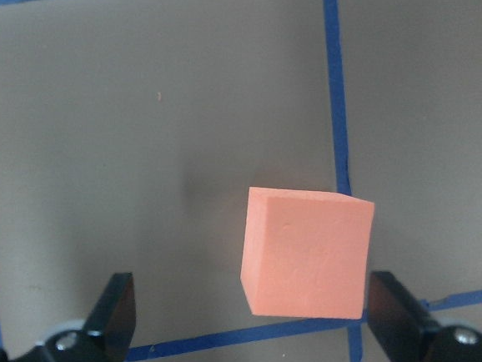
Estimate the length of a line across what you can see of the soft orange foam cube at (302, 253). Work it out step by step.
Actual span ≈ 7.5 cm
Edge pixels: (243, 248), (366, 260)
Span in the image = √((366 - 243)² + (260 - 248)²) = 124 px
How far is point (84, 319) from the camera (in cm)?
25.9
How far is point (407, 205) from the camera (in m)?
0.27
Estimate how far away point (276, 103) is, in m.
0.26
